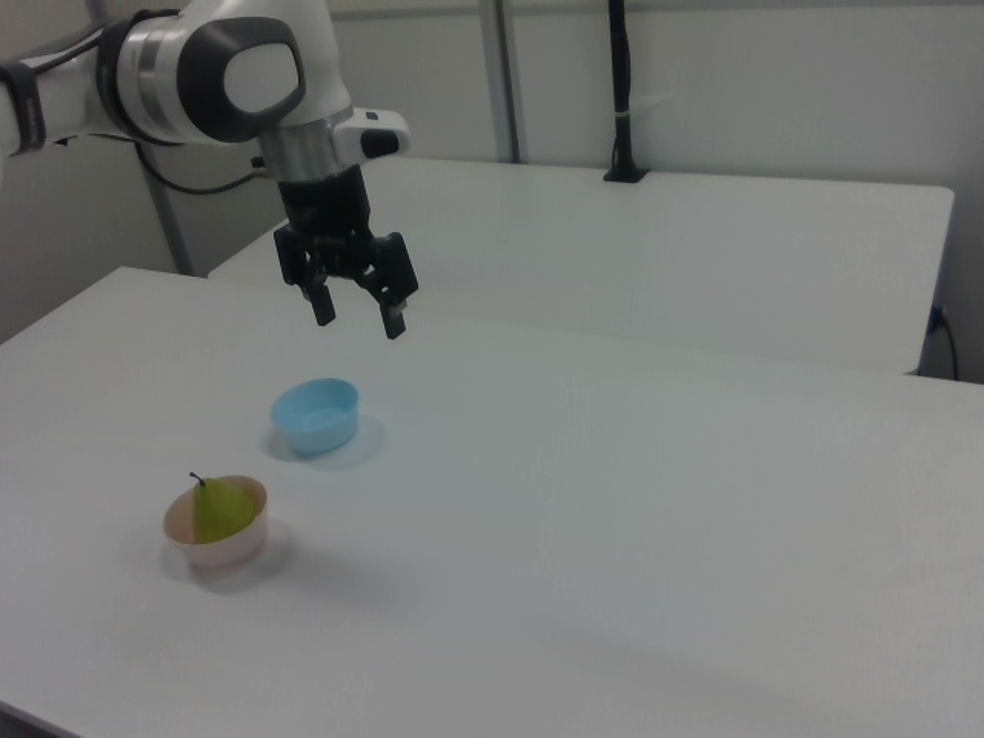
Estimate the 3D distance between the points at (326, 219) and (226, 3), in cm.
19.5
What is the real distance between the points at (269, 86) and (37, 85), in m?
0.168
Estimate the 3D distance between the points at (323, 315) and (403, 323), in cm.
9.9
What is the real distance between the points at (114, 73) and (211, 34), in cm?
9.1
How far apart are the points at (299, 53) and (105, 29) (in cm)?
15.3
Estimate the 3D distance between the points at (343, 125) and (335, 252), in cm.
12.1
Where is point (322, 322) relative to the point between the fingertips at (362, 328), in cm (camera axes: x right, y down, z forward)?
-4.2, -0.7, 1.5
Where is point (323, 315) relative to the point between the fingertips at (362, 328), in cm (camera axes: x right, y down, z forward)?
-4.1, -1.3, 1.5
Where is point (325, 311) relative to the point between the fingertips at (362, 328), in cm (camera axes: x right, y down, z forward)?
-3.9, -1.8, 1.6
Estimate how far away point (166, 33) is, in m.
0.687
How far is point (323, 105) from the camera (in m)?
0.775
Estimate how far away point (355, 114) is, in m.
0.809
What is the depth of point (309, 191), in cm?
80.8
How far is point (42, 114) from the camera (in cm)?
69.4
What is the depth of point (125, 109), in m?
0.719
